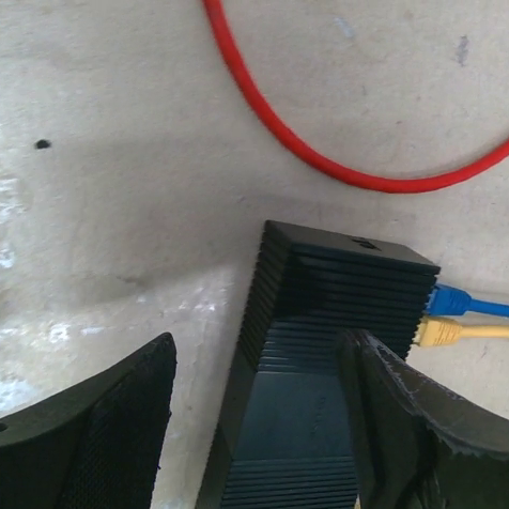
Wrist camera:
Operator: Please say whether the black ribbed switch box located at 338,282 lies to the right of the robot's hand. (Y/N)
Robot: Y.
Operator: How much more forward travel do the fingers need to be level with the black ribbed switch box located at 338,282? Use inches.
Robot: 0.9
